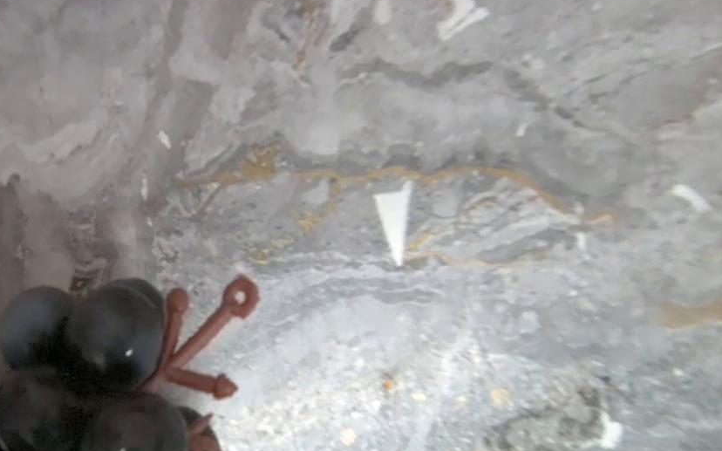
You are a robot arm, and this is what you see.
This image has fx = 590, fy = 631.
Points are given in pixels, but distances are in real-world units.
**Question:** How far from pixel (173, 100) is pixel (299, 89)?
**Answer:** Roughly 3.1 cm in a straight line.

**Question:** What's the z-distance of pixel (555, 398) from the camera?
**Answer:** 18.5 cm, roughly.

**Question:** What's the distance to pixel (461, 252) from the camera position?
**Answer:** That's 16.8 cm.

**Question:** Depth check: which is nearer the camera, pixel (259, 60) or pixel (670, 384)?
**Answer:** Pixel (259, 60) is nearer the lens.

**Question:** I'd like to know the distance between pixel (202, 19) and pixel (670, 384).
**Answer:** They're about 16.5 cm apart.

